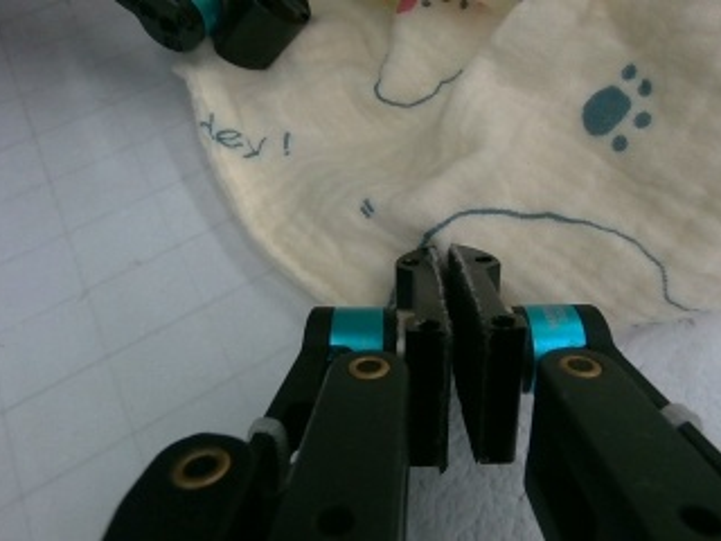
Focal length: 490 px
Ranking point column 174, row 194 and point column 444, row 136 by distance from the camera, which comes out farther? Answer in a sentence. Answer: Of point column 174, row 194 and point column 444, row 136, the more distant from the viewpoint is point column 174, row 194.
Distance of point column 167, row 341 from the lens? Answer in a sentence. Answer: The depth of point column 167, row 341 is 11.6 centimetres.
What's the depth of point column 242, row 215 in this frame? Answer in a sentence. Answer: The depth at point column 242, row 215 is 12.8 centimetres.
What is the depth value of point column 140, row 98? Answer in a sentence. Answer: Point column 140, row 98 is at a depth of 15.3 centimetres.
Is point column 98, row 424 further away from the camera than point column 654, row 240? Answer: yes
